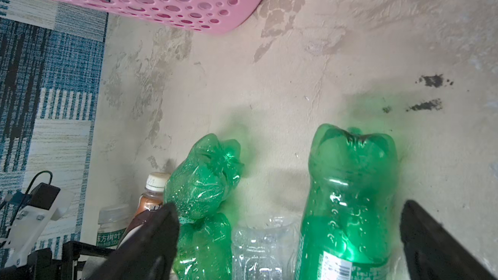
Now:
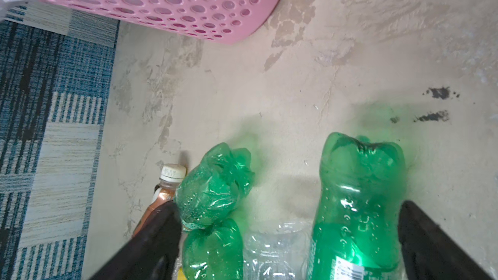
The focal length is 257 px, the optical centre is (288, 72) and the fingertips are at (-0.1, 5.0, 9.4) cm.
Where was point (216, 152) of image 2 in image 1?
[204, 143]
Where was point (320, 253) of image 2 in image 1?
[308, 247]
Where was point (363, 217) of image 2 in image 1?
[356, 210]
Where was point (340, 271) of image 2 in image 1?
[328, 267]
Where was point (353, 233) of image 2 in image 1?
[342, 227]
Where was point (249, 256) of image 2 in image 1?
[236, 252]
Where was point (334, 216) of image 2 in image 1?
[323, 210]
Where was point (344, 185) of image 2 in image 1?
[332, 179]
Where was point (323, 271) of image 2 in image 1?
[310, 266]
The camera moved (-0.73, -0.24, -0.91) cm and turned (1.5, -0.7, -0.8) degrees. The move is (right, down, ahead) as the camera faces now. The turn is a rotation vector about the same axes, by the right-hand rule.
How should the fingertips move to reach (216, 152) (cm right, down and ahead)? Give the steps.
Same point in image 1: (204, 143)
Lens distortion: small
With the camera's turn undone = (204, 143) rotated by (-1.5, 0.7, 0.8) degrees = (206, 149)
Shift in x = 206 - 216 = -10 px
Pixels from centre = 206 - 288 = -82 px
Depth = (focal length × move right - pixels from centre × move ahead) / shift = (257 × (-0.73) - (-82) × (-0.91)) / (-10) = (-187.61 - 74.62) / (-10) = -262.23 / (-10) = 26.2 cm
Right of the camera ≈ -7.4 cm
Down from the camera ≈ 7.7 cm
Offset = (right, down, depth) - fingertips = (-7.4, 7.7, 26.2) - (-0.1, 5.0, 9.4) = (-7.3, 2.7, 16.8) cm
Between the fingers? no
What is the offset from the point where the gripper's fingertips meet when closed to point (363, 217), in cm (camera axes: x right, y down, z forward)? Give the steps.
Same point in image 1: (356, 210)
Lens distortion: small
With the camera's turn undone = (356, 210) rotated by (-1.5, 0.7, 0.8) degrees = (358, 220)
Shift in x = 358 - 363 = -5 px, too small to triangulate
Estimated depth ≈ 16.3 cm
Right of the camera ≈ 4.8 cm
Down from the camera ≈ 8.6 cm
Offset = (right, down, depth) - fingertips = (4.8, 8.6, 16.3) - (-0.1, 5.0, 9.4) = (4.9, 3.6, 6.9) cm
Between the fingers? no
